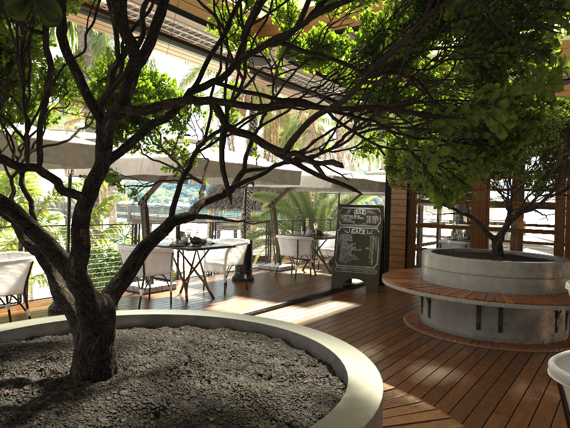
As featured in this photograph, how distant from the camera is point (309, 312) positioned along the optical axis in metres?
6.30

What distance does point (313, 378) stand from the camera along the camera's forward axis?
164 cm

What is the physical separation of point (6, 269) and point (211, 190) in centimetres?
2275

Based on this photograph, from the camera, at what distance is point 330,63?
2446mm

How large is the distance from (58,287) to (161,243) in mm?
5505

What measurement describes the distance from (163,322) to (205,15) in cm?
311

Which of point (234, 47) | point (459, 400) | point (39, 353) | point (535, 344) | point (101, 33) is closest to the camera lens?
point (39, 353)

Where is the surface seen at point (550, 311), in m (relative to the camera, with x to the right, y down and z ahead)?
(2.75, 1.11, 5.11)

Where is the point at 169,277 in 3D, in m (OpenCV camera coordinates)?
(-1.54, 0.97, 6.57)

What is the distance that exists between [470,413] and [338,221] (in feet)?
16.8

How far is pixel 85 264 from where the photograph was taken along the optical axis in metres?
1.37

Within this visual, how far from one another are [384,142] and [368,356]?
2.85 meters

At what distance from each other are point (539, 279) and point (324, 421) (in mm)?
4603

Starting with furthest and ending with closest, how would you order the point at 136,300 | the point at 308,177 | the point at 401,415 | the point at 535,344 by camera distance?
the point at 308,177
the point at 136,300
the point at 535,344
the point at 401,415

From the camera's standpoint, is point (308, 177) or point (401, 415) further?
point (308, 177)

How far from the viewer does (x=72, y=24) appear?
1571cm

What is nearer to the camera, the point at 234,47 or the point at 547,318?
the point at 234,47

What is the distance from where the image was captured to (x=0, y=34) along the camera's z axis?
2.34 metres

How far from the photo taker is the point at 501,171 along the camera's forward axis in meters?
4.54

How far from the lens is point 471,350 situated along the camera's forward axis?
190 inches

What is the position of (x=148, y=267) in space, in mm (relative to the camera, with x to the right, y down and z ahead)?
(-1709, 786, 6198)

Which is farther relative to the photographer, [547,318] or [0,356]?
[547,318]

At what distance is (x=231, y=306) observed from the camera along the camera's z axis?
650 centimetres
